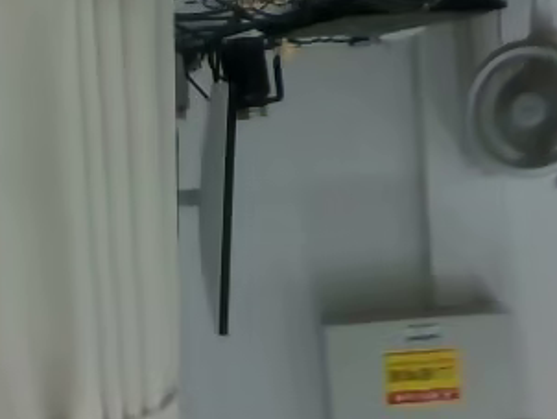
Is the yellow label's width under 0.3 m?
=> yep
